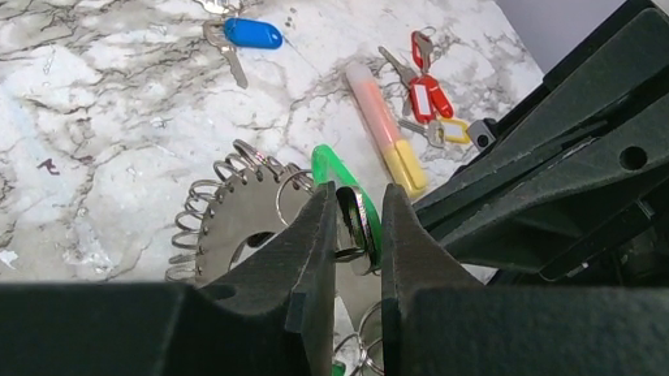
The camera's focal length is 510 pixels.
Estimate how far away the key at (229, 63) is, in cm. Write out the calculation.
Actual span ~ 5.4 cm
Endpoints: (209, 21), (242, 88)
Span in the image = sqrt((242 - 209)**2 + (88 - 21)**2) = 75 px
Distance = focal length * actual span / span in the image = 510 * 5.4 / 75 = 36.7 cm
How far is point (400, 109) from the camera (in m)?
0.45
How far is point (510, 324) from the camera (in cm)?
3.2
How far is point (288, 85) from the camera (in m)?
0.38
